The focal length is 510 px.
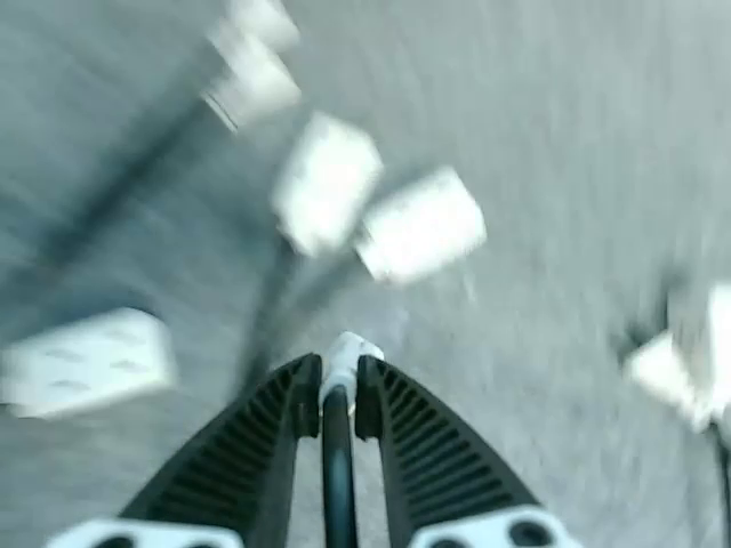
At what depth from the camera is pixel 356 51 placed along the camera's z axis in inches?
10.63

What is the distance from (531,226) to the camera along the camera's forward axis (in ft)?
0.86

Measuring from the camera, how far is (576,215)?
10.56 inches

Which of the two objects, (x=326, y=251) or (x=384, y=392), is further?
(x=326, y=251)

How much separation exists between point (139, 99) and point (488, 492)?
239 mm

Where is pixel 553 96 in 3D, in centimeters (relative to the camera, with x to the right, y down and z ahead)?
(9.4, -9.7, 28.2)

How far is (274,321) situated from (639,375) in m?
0.17

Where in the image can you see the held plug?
(345, 346)

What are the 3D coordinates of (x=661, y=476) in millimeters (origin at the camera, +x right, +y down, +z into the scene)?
(132, 95, 242)

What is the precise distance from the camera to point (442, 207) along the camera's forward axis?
0.24 m

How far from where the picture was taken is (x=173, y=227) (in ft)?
0.77

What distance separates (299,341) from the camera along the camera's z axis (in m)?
0.23

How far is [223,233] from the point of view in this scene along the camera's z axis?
9.31 inches

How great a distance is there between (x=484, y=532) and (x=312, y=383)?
0.06 metres

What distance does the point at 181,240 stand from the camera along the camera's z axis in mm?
233

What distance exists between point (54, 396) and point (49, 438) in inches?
0.88

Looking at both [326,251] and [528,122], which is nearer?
[326,251]

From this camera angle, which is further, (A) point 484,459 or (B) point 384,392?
(B) point 384,392
